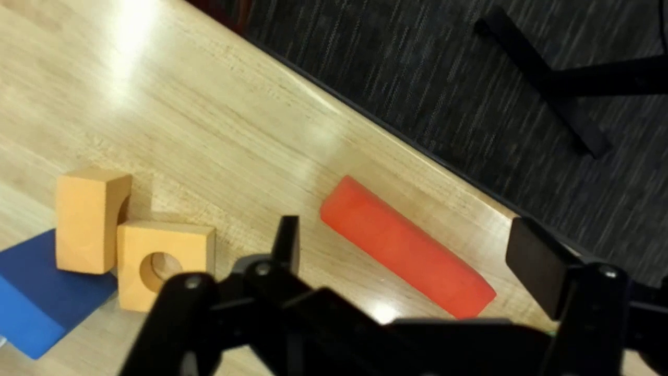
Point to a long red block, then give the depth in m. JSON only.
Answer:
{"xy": [407, 250], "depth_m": 0.300}

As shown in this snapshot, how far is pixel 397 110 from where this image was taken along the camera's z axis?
4.421 feet

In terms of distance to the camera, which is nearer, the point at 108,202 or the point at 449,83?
the point at 108,202

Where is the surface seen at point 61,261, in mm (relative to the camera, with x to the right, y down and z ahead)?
(-216, 59, 304)

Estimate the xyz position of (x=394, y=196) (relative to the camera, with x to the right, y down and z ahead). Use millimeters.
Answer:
(52, 7, 330)

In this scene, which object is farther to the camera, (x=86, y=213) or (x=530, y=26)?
(x=530, y=26)

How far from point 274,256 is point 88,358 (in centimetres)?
34.9

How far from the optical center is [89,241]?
0.303 metres

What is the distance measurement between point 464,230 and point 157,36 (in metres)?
0.305

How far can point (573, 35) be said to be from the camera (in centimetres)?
126.4

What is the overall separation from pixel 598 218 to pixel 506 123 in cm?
50.0

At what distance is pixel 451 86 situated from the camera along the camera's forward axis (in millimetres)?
1325

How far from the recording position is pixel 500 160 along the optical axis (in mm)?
1370

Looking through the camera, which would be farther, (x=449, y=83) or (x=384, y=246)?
(x=449, y=83)

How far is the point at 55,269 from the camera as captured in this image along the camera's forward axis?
30.2 centimetres

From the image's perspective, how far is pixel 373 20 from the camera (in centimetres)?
129.4

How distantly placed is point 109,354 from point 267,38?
3.843 ft

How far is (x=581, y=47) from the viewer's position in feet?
4.171

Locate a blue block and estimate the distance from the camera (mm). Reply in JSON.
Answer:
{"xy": [47, 292], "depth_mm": 283}
